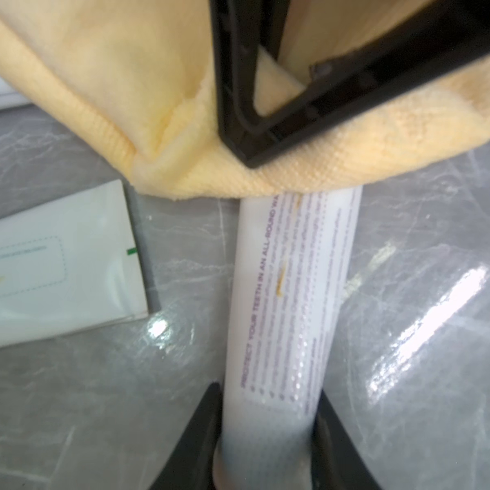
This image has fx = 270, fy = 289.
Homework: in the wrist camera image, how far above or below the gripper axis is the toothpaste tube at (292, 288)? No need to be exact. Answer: 4 cm up
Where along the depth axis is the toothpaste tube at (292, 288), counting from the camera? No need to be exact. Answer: 8 cm
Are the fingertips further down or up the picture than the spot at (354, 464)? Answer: up
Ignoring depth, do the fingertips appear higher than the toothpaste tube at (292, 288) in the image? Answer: no
